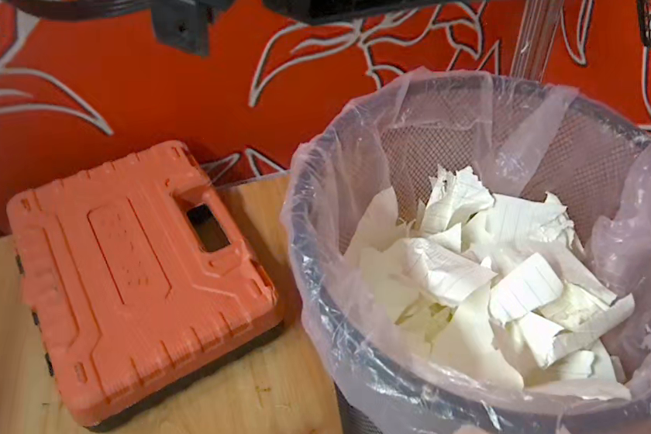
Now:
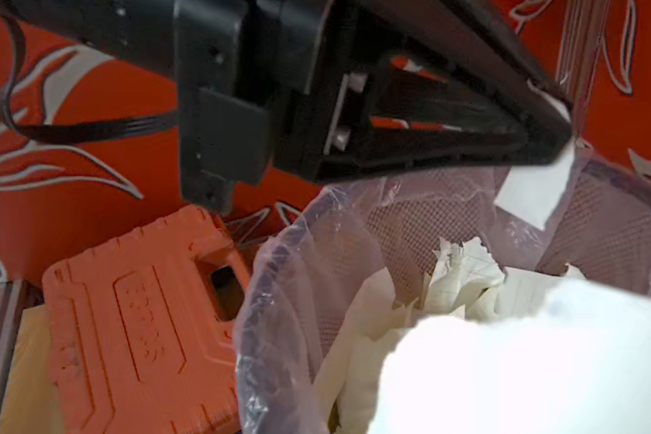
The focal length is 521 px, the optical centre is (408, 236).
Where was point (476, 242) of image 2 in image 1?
[468, 171]
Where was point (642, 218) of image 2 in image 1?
[616, 148]
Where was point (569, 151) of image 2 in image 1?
moved
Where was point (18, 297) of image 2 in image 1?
out of view
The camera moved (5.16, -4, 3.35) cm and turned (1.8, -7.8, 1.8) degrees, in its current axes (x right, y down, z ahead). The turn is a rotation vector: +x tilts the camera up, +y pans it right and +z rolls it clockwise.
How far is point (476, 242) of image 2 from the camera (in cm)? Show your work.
In image 1: (468, 171)
Lens distortion: small
Corrected for the turn = (468, 171) rotated by (-1.8, 7.8, -1.8) degrees = (539, 183)
Shift in x = 539 − 476 = 63 px
Pixels from centre = 539 − 408 = 131 px
Depth = (focal length × move right − pixels from centre × move ahead) ÷ shift = (521 × 5.16 − 131 × 3.35) ÷ 63 = (2688.36 − 438.85) ÷ 63 = 2249.51 ÷ 63 = 35.7 cm
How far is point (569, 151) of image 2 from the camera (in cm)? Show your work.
In image 1: it moved, so can't triangulate
Depth by eye ≈ 16.5 cm
